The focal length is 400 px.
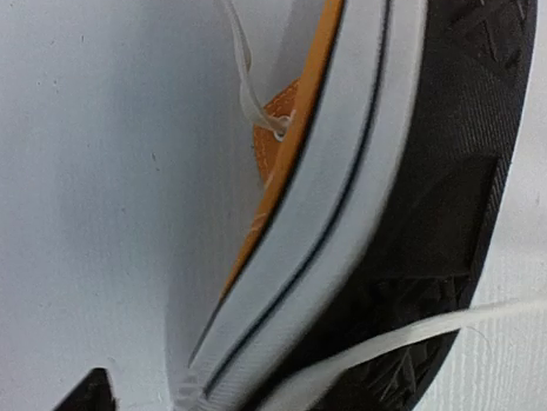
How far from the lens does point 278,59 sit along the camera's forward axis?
0.152 meters

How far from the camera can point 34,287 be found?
0.159 metres

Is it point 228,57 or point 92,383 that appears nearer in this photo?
point 92,383

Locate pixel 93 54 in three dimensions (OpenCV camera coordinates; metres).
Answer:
(-0.077, -0.065, 0.153)

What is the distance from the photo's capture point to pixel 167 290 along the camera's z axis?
6.19 inches

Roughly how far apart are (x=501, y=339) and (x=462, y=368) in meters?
0.022

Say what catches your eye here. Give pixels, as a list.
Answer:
- lace (409, 335)

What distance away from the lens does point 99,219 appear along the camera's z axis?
15.7cm

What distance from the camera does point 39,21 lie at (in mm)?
153

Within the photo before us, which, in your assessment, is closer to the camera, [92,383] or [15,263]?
[92,383]

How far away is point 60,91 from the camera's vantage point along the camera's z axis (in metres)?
0.154

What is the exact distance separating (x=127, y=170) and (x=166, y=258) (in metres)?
0.039

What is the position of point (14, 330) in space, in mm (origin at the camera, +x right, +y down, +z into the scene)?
(-124, 64, 161)

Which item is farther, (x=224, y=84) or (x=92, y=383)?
(x=224, y=84)

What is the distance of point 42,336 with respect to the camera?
16.0 cm

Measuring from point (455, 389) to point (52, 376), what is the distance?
0.616 ft

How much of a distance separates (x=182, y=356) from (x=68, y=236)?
0.234ft

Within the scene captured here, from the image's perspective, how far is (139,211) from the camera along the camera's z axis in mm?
156
